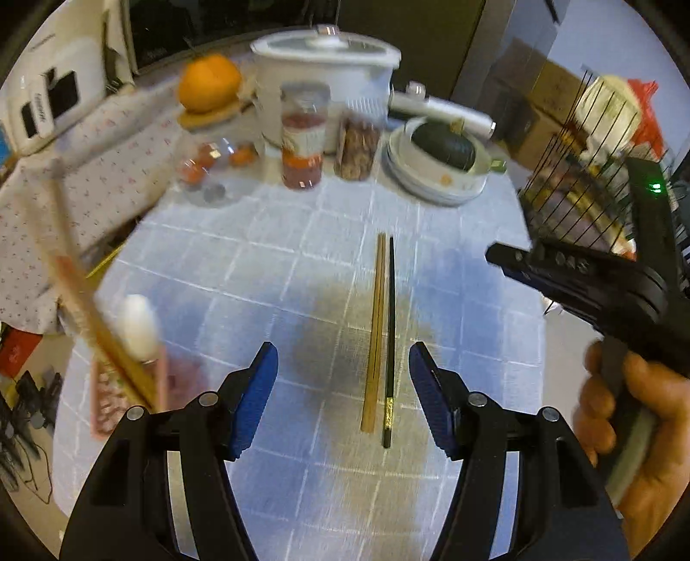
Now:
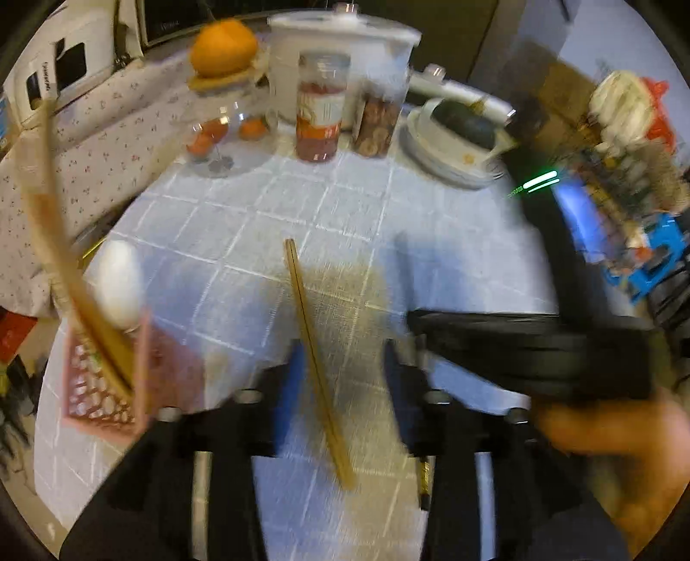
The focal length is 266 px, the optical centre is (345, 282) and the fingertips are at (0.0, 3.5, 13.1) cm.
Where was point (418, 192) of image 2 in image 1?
[398, 214]
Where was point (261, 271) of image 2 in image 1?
[254, 297]
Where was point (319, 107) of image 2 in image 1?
[301, 139]
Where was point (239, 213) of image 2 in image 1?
[232, 243]
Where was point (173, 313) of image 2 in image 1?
[179, 336]
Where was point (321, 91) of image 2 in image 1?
[303, 125]
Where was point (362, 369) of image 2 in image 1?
[345, 382]
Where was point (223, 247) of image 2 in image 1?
[220, 276]
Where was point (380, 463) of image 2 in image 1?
[362, 463]
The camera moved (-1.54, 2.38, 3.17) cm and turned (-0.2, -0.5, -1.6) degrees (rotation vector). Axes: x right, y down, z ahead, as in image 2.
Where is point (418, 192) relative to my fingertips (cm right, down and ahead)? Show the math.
Match in image 1: (398, 214)
Lens distortion: too large to triangulate
Depth ≈ 32.9 cm
Right of the camera ≈ 9.8 cm
Down from the camera ≈ -11.9 cm
Offset = (right, down, depth) - fingertips = (9.8, -11.9, 32.9) - (0.0, 3.5, 13.1) = (9.8, -15.4, 19.8) cm
Between the fingers? no
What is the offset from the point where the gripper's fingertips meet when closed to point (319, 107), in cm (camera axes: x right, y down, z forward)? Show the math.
Match in image 1: (301, 139)
Lens distortion: too large to triangulate
Depth ≈ 25.2 cm
Right of the camera ≈ -2.9 cm
Down from the camera ≈ -19.7 cm
Offset = (right, down, depth) - fingertips = (-2.9, -19.7, 25.2) - (0.0, 3.5, 13.1) = (-2.9, -23.2, 12.1) cm
Between the fingers? no
